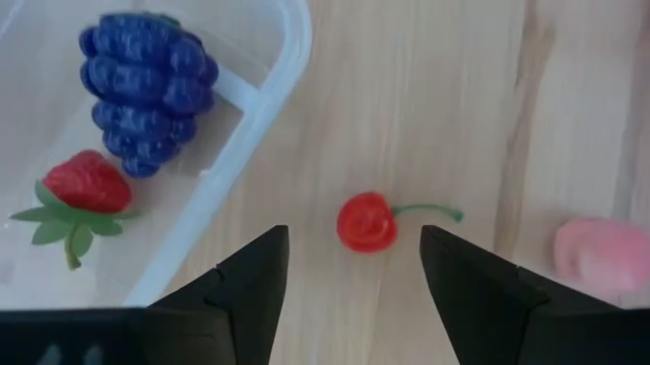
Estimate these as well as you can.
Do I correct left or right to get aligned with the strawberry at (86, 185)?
left
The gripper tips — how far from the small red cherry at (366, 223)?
2.5 cm
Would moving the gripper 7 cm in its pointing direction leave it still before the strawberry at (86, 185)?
no
